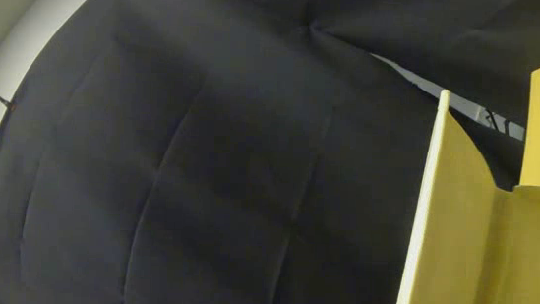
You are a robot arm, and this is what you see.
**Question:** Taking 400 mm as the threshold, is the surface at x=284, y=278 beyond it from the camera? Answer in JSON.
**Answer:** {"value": true}

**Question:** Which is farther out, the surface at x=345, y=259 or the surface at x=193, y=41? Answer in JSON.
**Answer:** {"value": "surface at x=193, y=41"}

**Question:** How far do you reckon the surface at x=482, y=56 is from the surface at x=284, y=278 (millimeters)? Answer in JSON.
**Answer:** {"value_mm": 771}

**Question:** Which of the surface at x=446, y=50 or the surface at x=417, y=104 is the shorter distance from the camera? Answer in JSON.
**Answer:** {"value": "surface at x=446, y=50"}

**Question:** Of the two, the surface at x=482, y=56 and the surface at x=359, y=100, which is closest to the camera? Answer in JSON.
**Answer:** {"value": "surface at x=482, y=56"}

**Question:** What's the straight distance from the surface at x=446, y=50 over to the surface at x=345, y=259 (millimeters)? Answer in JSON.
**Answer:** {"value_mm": 643}

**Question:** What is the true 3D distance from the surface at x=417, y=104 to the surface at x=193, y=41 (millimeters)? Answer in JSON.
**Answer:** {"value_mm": 647}

